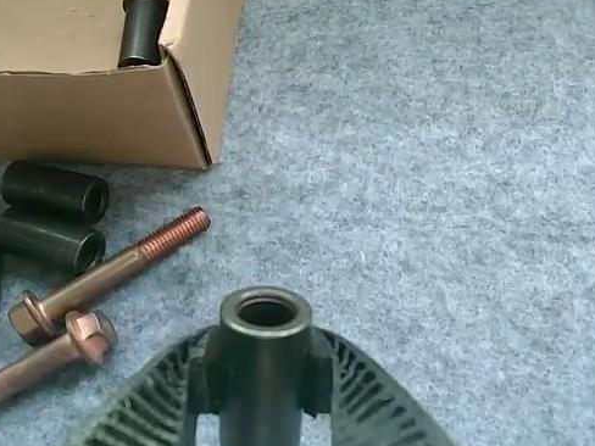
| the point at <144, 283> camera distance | 8.0 inches |
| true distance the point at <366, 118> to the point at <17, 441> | 6.8 inches |
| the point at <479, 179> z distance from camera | 8.5 inches |
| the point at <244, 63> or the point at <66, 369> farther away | The point at <244, 63> |
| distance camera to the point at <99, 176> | 8.8 inches |
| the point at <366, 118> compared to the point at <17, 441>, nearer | The point at <17, 441> |
